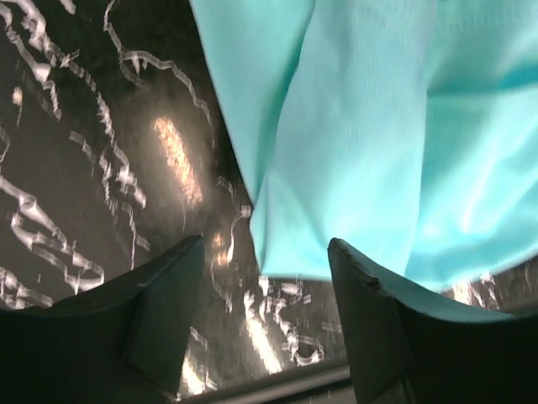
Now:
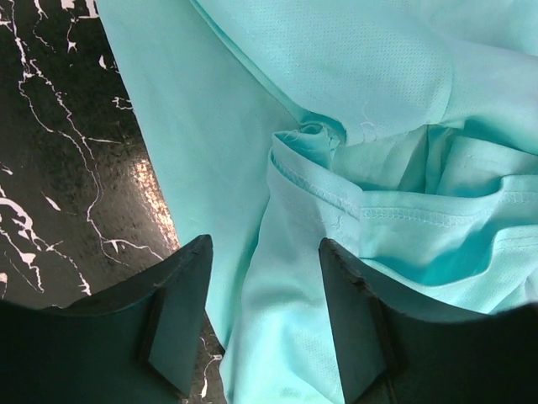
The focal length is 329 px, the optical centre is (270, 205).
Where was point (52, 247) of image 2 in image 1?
[68, 62]
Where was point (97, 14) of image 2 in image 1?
out of view
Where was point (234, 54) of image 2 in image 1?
out of view
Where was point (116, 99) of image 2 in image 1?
out of view
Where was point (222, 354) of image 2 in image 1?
[251, 209]
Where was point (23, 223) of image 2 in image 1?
[35, 27]
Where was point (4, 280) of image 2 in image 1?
[18, 101]
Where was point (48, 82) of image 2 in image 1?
out of view
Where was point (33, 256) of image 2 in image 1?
[47, 71]
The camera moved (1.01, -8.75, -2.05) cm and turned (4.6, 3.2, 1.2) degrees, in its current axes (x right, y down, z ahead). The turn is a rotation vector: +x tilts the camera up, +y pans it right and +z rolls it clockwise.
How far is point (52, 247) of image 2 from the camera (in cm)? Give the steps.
Same point in image 1: (68, 62)
Lens distortion: small
With the camera's turn undone = (68, 62) rotated by (-4.6, -3.2, -1.2) degrees = (46, 92)
Disparity in y = 92 − 247 = -155 px
Pixels from centre = 92 − 205 = -113 px
Depth = (focal length × move down − pixels from centre × move ahead) ÷ disparity = (329 × (-8.75) − (-113) × (-2.05)) ÷ (-155) = (-2878.75 − 231.65) ÷ (-155) = -3110.4 ÷ (-155) = 20.1 cm
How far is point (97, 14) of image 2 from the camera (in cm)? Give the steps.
Same point in image 1: out of view, so can't triangulate
Depth ≈ 16.4 cm
